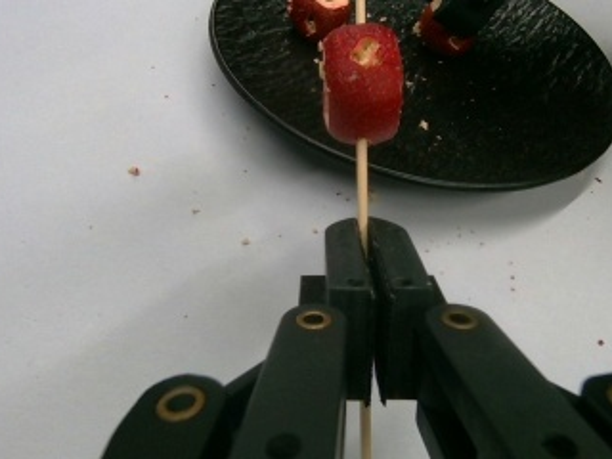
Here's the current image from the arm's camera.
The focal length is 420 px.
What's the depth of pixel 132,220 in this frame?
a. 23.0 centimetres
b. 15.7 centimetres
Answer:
b.
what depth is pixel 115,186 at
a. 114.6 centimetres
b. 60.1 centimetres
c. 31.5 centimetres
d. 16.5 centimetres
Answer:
d.
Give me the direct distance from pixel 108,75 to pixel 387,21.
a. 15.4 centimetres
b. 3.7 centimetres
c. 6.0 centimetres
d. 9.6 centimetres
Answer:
a.
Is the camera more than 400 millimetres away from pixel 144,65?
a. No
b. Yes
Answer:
a.
